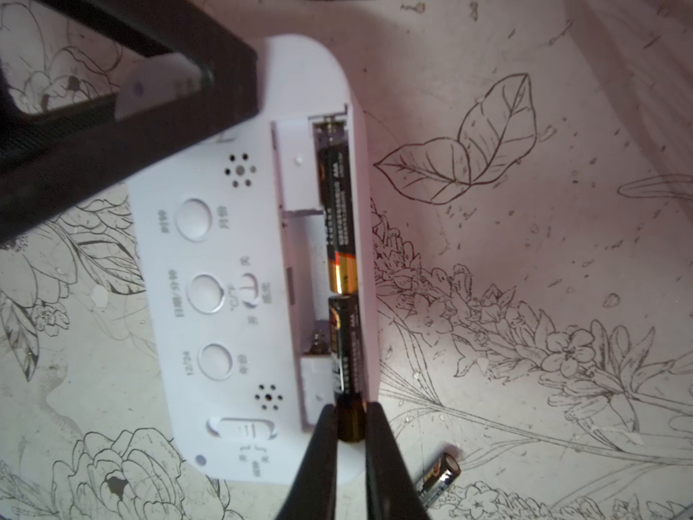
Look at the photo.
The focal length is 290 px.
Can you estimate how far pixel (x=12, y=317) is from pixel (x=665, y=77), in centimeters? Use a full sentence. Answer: As the crow flies, pixel (x=665, y=77) to pixel (x=12, y=317) is 33.4 centimeters.
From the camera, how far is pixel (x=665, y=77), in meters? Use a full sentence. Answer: The depth of pixel (x=665, y=77) is 0.105 meters.
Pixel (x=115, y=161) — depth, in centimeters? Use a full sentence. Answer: Seen from the camera, pixel (x=115, y=161) lies at a depth of 6.1 centimeters.
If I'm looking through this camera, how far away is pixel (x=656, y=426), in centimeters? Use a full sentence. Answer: Pixel (x=656, y=426) lies at roughly 12.9 centimeters from the camera.
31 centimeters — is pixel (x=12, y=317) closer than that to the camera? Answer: Yes
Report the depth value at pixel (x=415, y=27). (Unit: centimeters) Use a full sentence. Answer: Pixel (x=415, y=27) has a depth from the camera of 11.4 centimeters.
